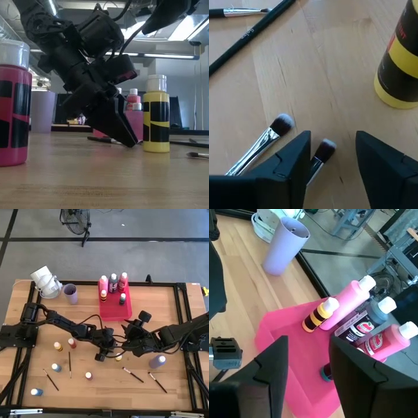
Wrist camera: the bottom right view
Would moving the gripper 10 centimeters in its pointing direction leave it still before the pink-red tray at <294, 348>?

yes

